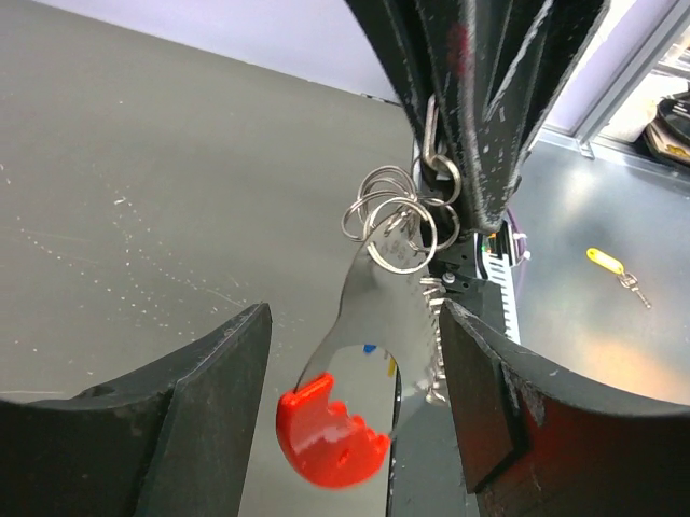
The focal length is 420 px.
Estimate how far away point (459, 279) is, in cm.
46.6
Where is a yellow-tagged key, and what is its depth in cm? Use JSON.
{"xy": [597, 255], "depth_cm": 55.0}
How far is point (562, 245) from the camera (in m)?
0.55
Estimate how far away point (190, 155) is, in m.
0.50
